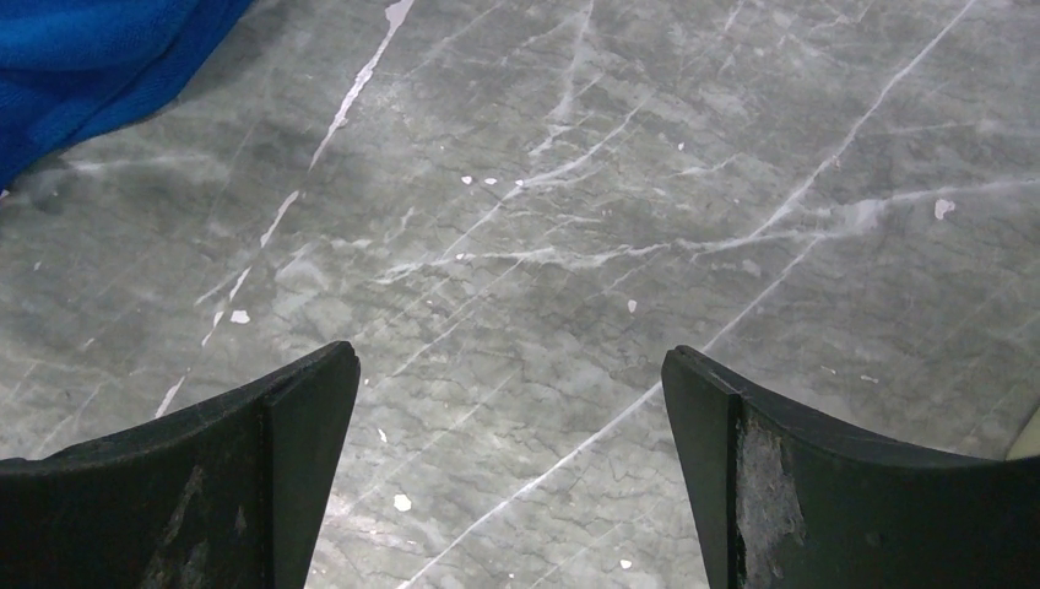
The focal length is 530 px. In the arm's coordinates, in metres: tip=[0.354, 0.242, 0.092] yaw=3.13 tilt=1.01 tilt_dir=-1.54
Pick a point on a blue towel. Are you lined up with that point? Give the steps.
Blue towel: pixel (102, 58)
Where the gripper would land if lowered straight down: (529, 362)
Offset right in the picture ≈ -0.189 m
Offset up in the picture ≈ 0.134 m
Picture right, in the arm's axes = (cos(yaw), sin(yaw)) = (cos(3.13), sin(3.13)) = (-1.000, 0.012)
Picture up, in the arm's axes = (-sin(yaw), cos(yaw)) = (-0.012, -1.000)
Move = offset right × picture right + offset up × picture up = -0.189 × (-1.000, 0.012) + 0.134 × (-0.012, -1.000) = (0.187, -0.136) m
Goal = tip + move = (0.354, 0.242) + (0.187, -0.136) = (0.541, 0.106) m
Length of the move = √(0.187² + (-0.136)²) = 0.231 m
Lined up (within 0.02 m)? 0.231 ≥ 0.02, so no
